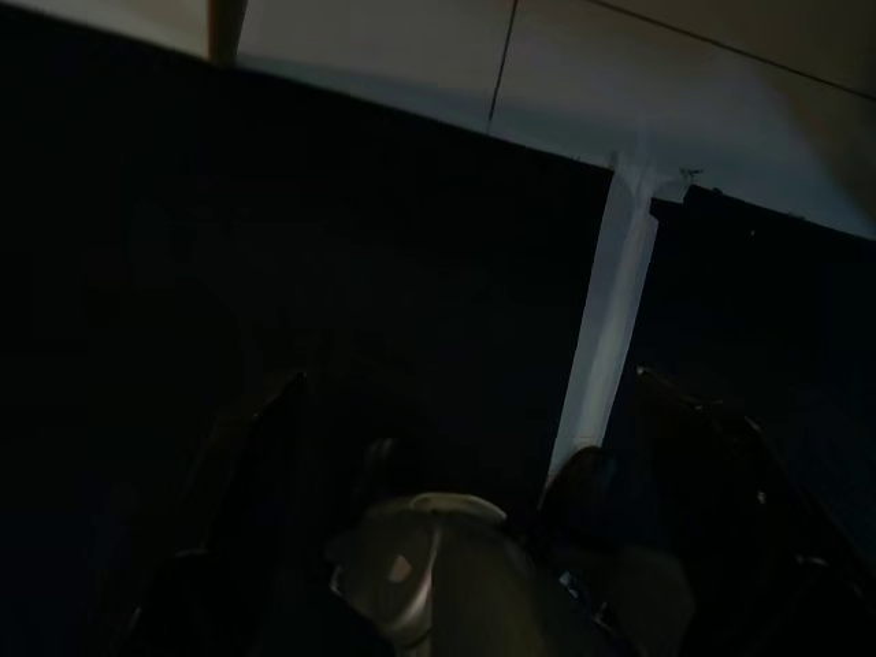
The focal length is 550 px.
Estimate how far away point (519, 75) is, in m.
0.66
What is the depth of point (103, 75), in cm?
56.3
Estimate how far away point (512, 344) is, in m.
0.67
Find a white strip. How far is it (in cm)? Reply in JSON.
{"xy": [609, 330], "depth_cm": 68.9}
